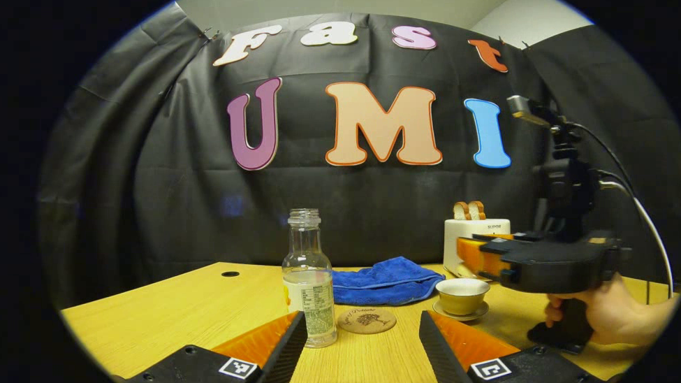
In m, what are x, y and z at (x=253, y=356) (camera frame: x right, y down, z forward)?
(-0.046, 0.088, 0.074)

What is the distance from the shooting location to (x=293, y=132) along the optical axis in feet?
2.087

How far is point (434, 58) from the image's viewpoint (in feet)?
2.096

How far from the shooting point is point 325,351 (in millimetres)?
208

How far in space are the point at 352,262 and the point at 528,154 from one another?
2.467 feet

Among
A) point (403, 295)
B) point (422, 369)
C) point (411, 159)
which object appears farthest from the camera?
point (411, 159)

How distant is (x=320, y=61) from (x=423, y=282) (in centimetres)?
81.2

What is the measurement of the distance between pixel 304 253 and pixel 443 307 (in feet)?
0.733

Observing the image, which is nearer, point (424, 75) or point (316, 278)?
point (316, 278)

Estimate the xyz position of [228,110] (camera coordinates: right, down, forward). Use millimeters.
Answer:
(-392, -326, 665)

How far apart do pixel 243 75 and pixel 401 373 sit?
38.64 inches

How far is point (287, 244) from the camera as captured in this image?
0.647 m

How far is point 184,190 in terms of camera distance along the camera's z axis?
0.655 meters

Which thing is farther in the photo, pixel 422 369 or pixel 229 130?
pixel 229 130

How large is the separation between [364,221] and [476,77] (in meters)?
0.737

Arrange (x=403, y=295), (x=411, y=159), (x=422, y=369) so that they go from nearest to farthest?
(x=422, y=369) < (x=403, y=295) < (x=411, y=159)

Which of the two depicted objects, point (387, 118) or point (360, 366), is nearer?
point (360, 366)

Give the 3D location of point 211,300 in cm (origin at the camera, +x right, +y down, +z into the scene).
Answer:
(-27.5, 23.8, 35.1)

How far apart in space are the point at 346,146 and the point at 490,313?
566 mm

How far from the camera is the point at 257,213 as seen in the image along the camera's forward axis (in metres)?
0.649

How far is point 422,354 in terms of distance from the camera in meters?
0.180

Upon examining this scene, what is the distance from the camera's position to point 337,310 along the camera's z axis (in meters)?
0.332

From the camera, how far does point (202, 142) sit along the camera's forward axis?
672 millimetres
